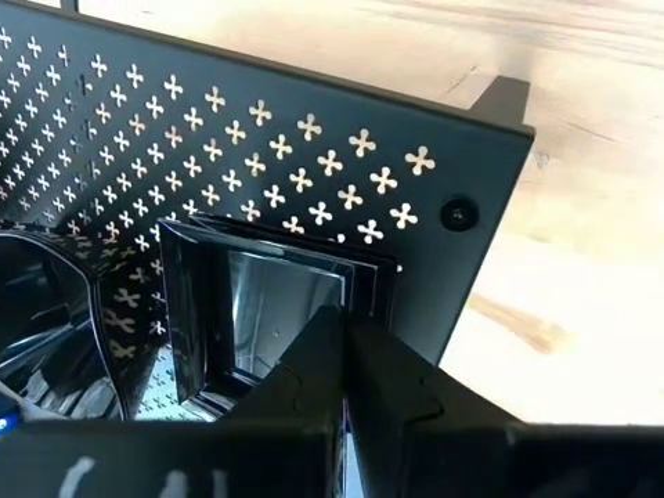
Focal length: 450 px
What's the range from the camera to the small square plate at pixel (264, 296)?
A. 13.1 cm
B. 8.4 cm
A. 13.1 cm
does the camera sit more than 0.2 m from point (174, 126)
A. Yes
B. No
B. No
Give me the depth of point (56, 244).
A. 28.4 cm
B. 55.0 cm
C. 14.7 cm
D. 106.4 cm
C. 14.7 cm
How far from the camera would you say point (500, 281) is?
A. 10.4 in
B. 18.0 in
A. 10.4 in
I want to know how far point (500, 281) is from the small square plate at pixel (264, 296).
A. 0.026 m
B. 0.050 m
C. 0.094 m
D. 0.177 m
D. 0.177 m
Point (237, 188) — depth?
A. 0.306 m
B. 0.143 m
B. 0.143 m
